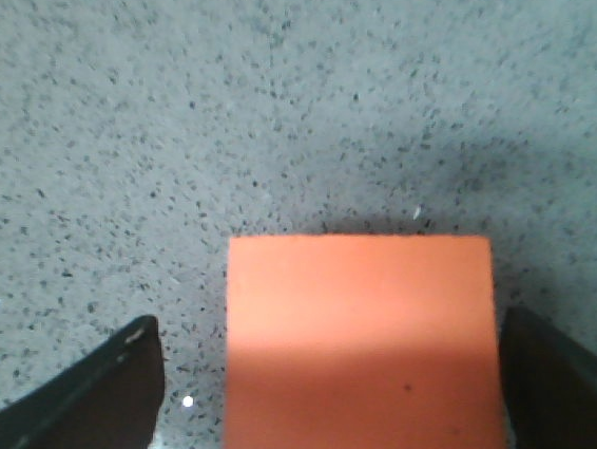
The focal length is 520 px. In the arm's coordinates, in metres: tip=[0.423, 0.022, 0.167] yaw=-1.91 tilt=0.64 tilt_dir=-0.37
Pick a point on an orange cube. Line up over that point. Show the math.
Orange cube: at (360, 349)
Where the gripper would land: (343, 351)
Offset right in the image: about 0.003 m
Offset up in the image: about 0.000 m
Image right, in the arm's axes = (cos(yaw), sin(yaw)) = (cos(-1.91), sin(-1.91)) = (-0.333, -0.943)
Image up, in the arm's axes = (-sin(yaw), cos(yaw)) = (0.943, -0.333)
Move = offset right * image right + offset up * image up = 0.003 * (-0.333, -0.943) + 0.000 * (0.943, -0.333) = (-0.001, -0.003) m
Goal = tip + move = (0.423, 0.022) + (-0.001, -0.003) = (0.422, 0.019) m
Distance to move = sqrt((-0.001)^2 + (-0.003)^2) = 0.003 m
Lined up before the move (within 0.02 m)? 0.003 < 0.02, so yes
